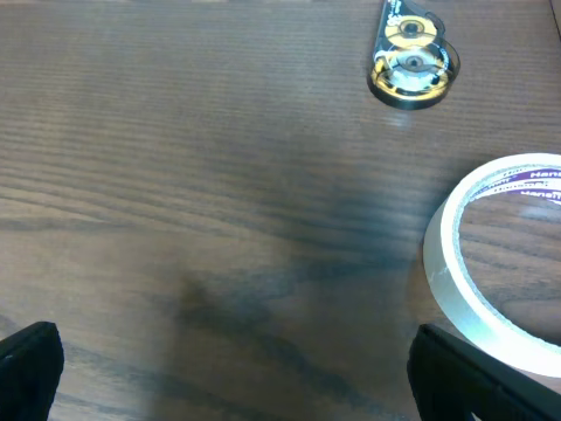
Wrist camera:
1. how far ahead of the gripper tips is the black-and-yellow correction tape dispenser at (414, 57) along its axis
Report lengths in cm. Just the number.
15.9
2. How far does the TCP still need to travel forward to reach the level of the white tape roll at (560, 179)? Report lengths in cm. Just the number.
8.6
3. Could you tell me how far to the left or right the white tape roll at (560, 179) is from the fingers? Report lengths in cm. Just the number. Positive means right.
14.7
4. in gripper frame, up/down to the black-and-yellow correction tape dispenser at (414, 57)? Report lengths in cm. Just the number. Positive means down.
-5.6
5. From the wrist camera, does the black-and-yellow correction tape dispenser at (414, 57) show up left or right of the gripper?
right
